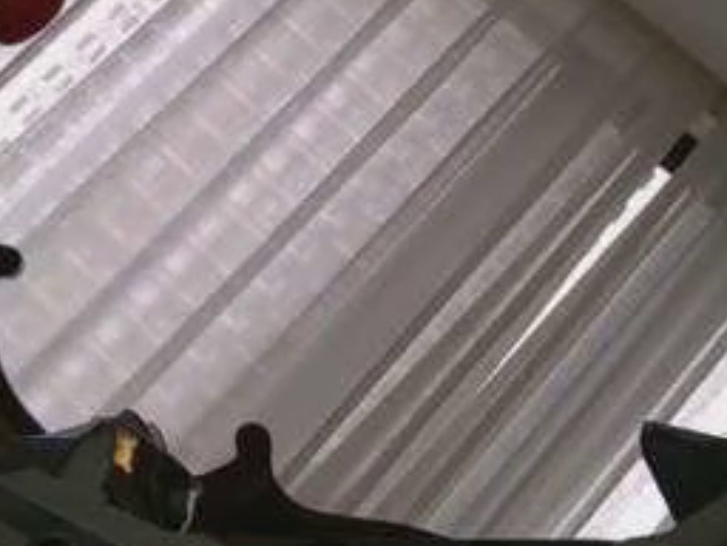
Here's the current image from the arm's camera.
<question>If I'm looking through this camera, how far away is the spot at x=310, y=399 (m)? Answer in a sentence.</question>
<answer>Along the camera's viewing axis, the spot at x=310, y=399 is 2.54 metres out.</answer>
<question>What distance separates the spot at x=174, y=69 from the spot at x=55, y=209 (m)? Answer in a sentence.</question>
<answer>distance from the spot at x=174, y=69 to the spot at x=55, y=209 is roughly 0.44 metres</answer>
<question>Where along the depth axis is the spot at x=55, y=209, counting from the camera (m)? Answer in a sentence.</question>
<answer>The camera is separated from the spot at x=55, y=209 by 2.58 metres.</answer>
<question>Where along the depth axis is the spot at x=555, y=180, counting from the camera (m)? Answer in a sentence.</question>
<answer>The distance between the camera and the spot at x=555, y=180 comes out to 2.68 metres.</answer>
